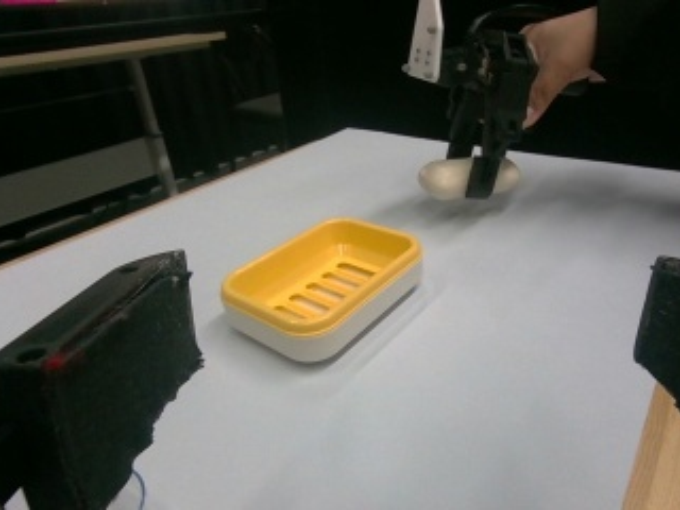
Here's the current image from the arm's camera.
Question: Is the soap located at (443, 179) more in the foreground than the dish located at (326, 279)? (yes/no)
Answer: No

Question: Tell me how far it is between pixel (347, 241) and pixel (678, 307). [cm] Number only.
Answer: 30.2

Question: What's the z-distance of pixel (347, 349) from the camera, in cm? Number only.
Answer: 29.1

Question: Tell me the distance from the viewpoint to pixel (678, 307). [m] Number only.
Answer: 0.078

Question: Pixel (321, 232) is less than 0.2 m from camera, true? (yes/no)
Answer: No

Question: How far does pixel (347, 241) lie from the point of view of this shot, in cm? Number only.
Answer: 37.4

